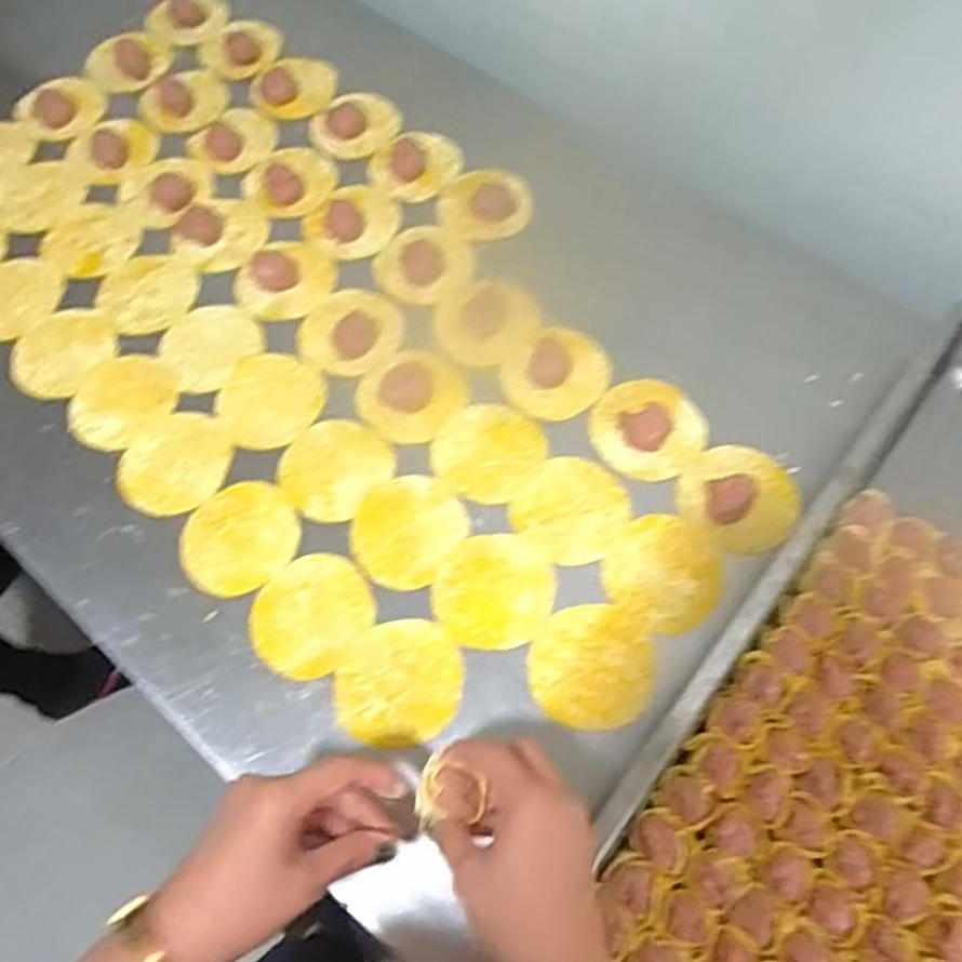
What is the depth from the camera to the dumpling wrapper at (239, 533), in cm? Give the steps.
Edges: (189, 580), (286, 500)
True span across the line of sight ≈ 9.2 cm
Span in the image = √((286 - 189)² + (580 - 500)²) = 126 px
Focal length ≈ 770 px
Distance = focal length · true span / span in the image = 770 · 9.2 / 126 = 56.2 cm
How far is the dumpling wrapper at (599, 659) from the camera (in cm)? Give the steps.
Edges: (526, 667), (656, 667)
True span across the line of sight ≈ 8.7 cm
Span in the image = 656 - 526 = 130 px
Distance = focal length · true span / span in the image = 770 · 8.7 / 130 = 51.5 cm
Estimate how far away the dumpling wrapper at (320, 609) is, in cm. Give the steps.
Edges: (352, 563), (264, 663)
True span across the line of sight ≈ 9.3 cm
Span in the image = √((352 - 264)² + (663 - 563)²) = 133 px
Distance = focal length · true span / span in the image = 770 · 9.3 / 133 = 53.8 cm
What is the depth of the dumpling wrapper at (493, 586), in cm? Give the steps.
Edges: (431, 592), (556, 592)
True span across the line of sight ≈ 8.8 cm
Span in the image = 556 - 431 = 125 px
Distance = focal length · true span / span in the image = 770 · 8.8 / 125 = 54.2 cm
